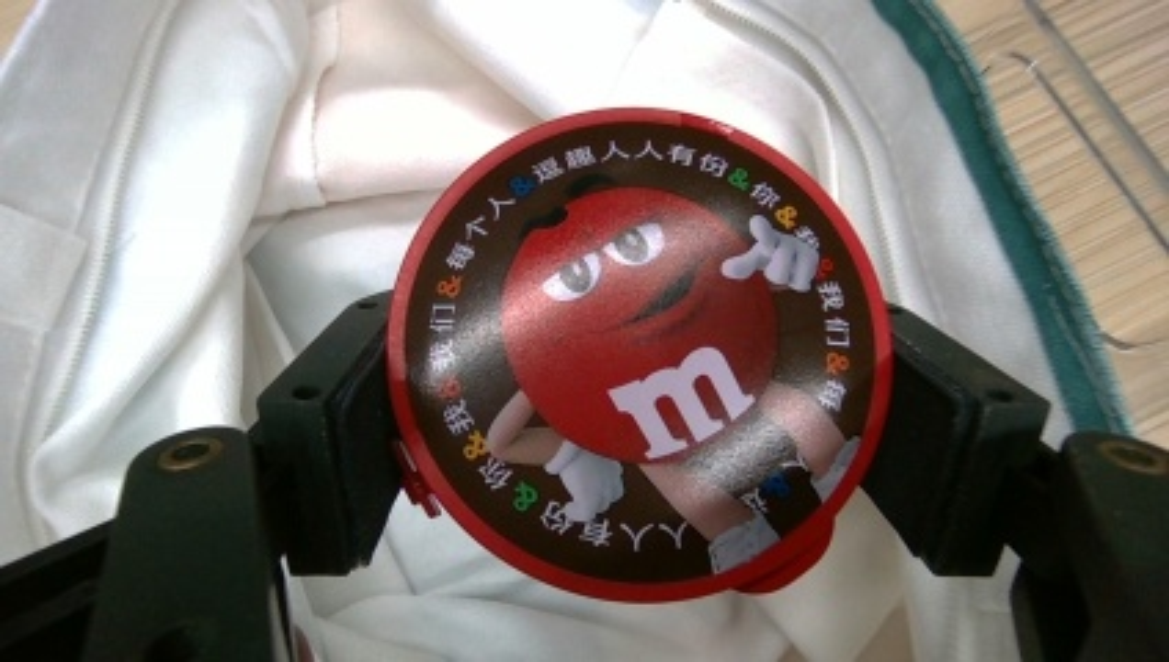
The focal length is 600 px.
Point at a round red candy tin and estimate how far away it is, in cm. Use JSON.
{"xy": [638, 351], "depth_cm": 8.3}
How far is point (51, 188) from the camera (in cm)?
13.8
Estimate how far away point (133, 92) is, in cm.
15.0
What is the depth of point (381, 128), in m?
0.192
